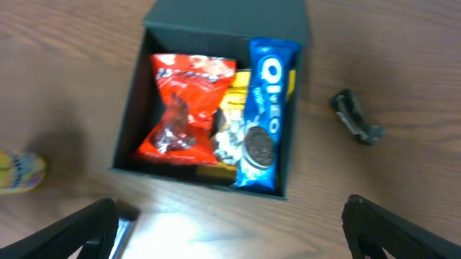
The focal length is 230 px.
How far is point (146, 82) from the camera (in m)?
0.308
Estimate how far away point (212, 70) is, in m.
0.303
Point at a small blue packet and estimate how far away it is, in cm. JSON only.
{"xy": [272, 52], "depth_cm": 26.1}
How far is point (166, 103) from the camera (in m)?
0.305
